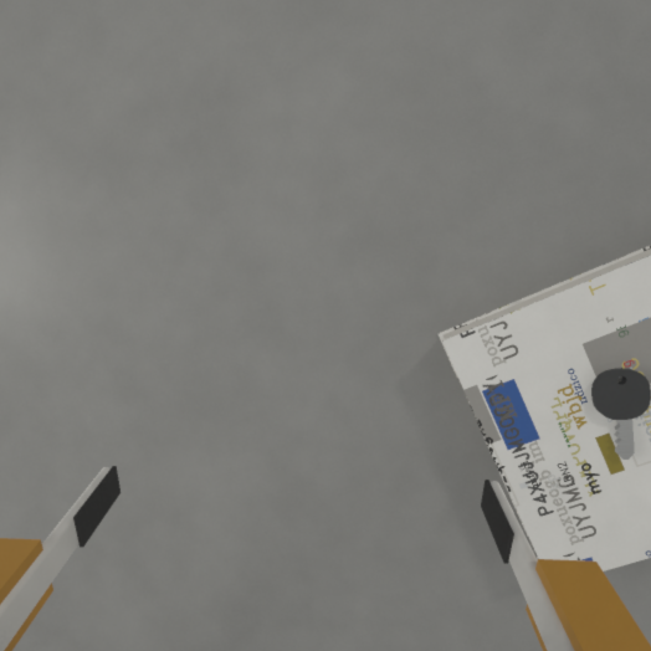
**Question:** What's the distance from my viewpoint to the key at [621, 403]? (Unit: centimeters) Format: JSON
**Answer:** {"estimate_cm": 19.3}

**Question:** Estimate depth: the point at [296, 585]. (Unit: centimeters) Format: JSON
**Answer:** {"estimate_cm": 26.2}

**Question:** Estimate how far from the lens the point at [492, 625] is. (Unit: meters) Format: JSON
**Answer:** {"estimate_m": 0.246}

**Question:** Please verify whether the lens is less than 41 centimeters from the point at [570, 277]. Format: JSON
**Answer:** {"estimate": true}

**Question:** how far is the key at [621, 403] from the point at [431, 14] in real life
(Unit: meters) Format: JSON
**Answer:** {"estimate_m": 0.204}

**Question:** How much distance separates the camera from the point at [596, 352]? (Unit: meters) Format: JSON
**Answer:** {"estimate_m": 0.195}

